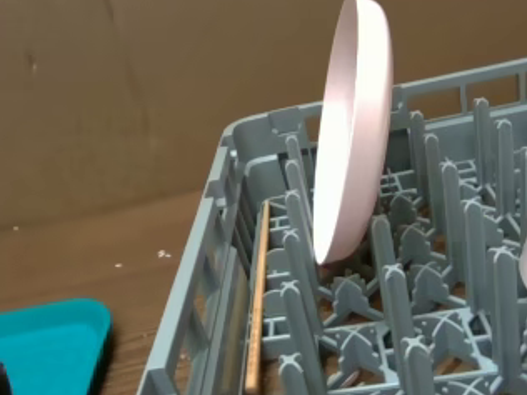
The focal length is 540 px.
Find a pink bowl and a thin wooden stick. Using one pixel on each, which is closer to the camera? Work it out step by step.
Pink bowl: pixel (357, 102), depth ≈ 28.5 cm
Thin wooden stick: pixel (252, 380), depth ≈ 31.8 cm
Depths: 28.5 < 31.8
Closer: pink bowl
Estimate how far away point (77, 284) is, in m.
0.51
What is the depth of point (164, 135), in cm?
61.7
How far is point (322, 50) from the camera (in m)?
0.57
